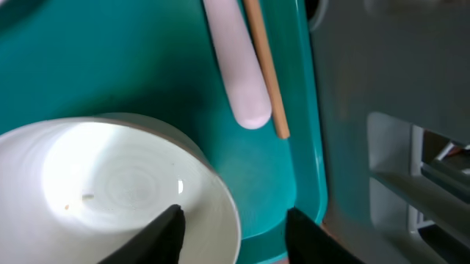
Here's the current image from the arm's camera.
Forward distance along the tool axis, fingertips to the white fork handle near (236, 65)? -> 5.7 cm
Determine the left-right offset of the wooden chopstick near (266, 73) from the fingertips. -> right by 1.7 cm
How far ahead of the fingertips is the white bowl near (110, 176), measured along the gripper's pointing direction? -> 4.1 cm
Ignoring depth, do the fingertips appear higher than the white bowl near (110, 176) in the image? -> no
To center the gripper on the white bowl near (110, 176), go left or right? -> left
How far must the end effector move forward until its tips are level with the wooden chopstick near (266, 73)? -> 5.9 cm
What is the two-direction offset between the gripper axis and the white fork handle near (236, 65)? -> right by 0.1 cm, up by 4.9 cm
